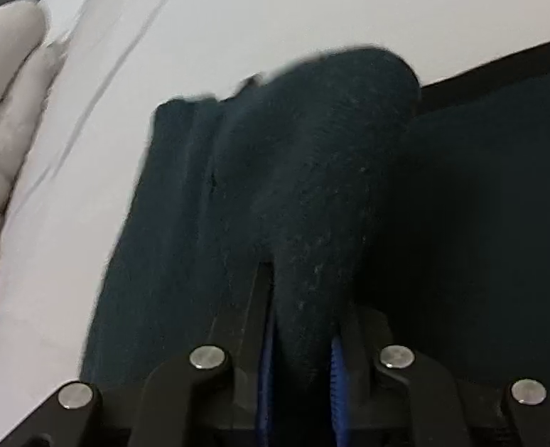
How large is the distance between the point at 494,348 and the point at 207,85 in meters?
0.311

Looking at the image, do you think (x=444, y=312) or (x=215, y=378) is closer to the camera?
(x=215, y=378)

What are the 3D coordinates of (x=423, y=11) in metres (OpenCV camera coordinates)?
(0.086, -0.120, 0.220)

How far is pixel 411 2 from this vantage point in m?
0.229

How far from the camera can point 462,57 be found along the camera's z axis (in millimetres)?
194

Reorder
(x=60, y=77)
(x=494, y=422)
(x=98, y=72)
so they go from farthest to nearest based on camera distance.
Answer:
1. (x=60, y=77)
2. (x=98, y=72)
3. (x=494, y=422)

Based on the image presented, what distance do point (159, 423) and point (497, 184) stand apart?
127 mm

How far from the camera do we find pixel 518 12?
0.577 ft

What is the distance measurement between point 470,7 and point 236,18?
234 mm

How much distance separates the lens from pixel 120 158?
43.4 centimetres

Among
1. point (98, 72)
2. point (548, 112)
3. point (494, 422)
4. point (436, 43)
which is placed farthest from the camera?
point (98, 72)

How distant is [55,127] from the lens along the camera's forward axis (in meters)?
0.704

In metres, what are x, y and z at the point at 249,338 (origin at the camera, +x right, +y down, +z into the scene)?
(-0.005, 0.023, 0.086)

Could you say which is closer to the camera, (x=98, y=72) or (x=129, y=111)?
(x=129, y=111)

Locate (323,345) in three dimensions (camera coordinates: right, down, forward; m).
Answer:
(0.010, 0.026, 0.090)

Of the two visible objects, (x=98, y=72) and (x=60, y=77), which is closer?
(x=98, y=72)

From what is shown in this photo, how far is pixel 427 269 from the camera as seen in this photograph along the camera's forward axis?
0.475ft

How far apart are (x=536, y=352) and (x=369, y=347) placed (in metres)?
0.071

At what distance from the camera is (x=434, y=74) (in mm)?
204

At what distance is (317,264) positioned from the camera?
0.319ft

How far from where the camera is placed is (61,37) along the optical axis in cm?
107.5

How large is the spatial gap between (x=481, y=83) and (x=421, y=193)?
5.1 cm

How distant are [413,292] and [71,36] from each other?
46.34 inches
